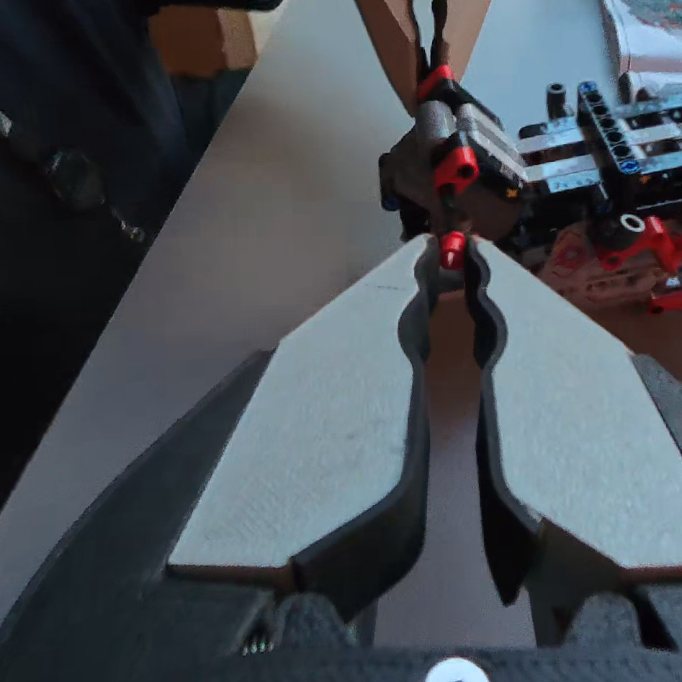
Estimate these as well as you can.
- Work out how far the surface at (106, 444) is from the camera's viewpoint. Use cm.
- I'd say 22.2 cm.
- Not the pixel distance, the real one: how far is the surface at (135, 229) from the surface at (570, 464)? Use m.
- They're about 0.290 m apart.
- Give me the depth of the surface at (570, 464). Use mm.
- It's 73 mm away.
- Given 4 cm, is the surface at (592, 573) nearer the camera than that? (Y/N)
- N
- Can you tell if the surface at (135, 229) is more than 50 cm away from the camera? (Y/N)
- N
